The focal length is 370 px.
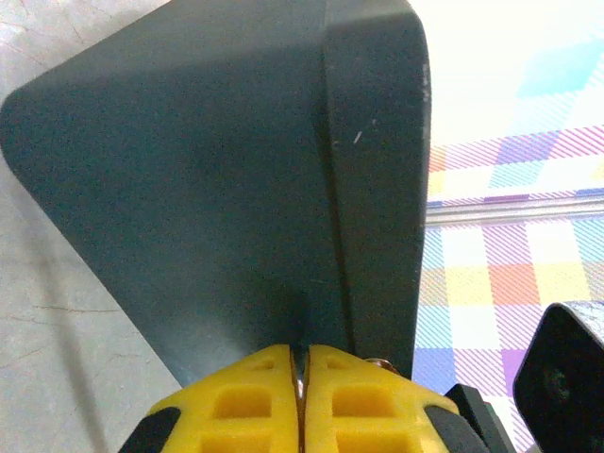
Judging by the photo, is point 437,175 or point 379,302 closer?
point 379,302

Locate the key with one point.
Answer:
(299, 380)

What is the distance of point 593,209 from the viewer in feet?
2.527

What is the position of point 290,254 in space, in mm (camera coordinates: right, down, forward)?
(-1, 6, 82)

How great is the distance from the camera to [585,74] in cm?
49.3

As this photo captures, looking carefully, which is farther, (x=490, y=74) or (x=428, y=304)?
(x=428, y=304)

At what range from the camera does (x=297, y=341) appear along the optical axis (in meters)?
0.100

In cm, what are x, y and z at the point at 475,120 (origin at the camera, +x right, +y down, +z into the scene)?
(28.4, -17.1, 58.6)

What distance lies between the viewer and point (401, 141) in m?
0.062

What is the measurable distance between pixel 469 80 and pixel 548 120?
17.1 centimetres

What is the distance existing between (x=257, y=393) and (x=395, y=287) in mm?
37

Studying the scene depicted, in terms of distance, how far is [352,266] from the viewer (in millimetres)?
80

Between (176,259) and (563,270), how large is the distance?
891 mm

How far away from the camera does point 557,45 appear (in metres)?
0.458

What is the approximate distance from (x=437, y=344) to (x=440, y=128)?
1.460 ft

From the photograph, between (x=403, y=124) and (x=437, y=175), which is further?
(x=437, y=175)

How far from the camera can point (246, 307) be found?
9.7cm

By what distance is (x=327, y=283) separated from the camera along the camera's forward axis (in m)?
0.084
